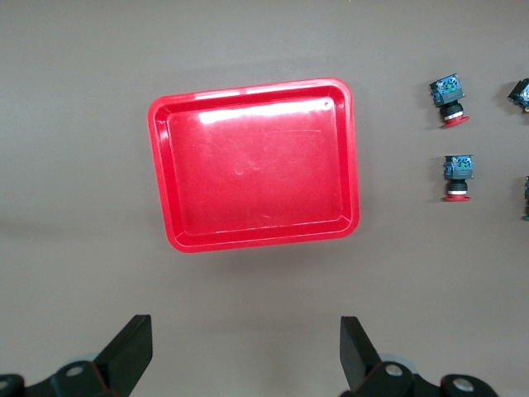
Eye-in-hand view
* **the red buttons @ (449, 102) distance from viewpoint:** 51.2 centimeters.
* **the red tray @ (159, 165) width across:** 33.2 centimeters.
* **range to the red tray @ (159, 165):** 52.9 centimeters.
